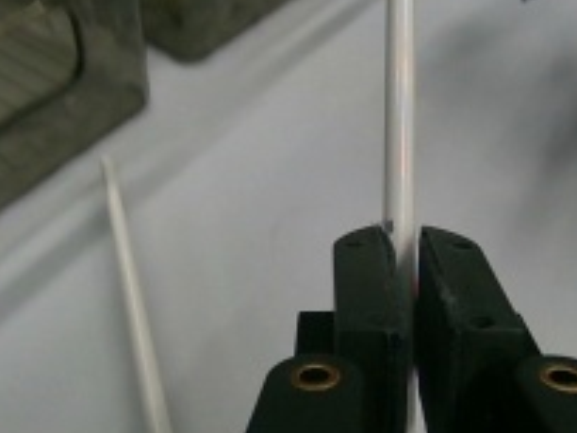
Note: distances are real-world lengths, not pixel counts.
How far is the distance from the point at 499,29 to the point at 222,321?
0.23 meters

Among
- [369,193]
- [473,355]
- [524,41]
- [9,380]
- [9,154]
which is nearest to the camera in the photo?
[473,355]

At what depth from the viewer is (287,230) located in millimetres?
217

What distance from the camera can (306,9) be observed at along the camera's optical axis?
311 mm

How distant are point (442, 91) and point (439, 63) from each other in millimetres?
22

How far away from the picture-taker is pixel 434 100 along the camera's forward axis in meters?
0.28

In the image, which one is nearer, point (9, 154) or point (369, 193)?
point (9, 154)

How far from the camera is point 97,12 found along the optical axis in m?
0.20

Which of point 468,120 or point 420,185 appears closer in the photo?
point 420,185

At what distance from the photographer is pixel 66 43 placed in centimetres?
19.7

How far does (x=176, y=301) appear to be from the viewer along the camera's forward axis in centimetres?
19.3

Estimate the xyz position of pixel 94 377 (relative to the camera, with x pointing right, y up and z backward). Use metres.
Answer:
(-0.054, -0.045, -0.174)

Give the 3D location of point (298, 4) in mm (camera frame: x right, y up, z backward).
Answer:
(6, 107, -314)

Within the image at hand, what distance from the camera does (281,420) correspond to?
2.38 inches

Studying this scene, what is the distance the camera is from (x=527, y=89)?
288 mm

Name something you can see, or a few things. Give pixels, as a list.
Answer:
- stick (400, 100)

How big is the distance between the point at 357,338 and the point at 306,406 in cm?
1.4

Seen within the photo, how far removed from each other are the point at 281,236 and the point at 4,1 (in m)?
0.11
